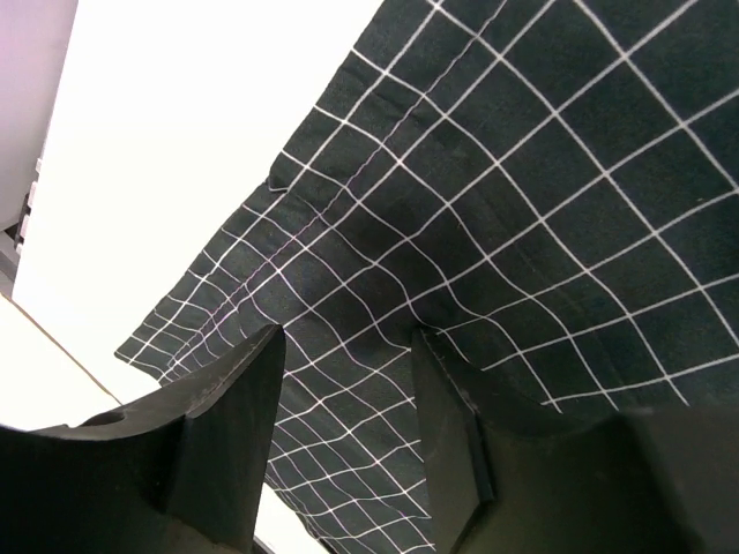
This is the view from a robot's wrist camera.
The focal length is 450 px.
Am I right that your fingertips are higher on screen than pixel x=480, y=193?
nope
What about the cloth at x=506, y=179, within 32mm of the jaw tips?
nope
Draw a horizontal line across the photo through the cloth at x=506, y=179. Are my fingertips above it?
nope
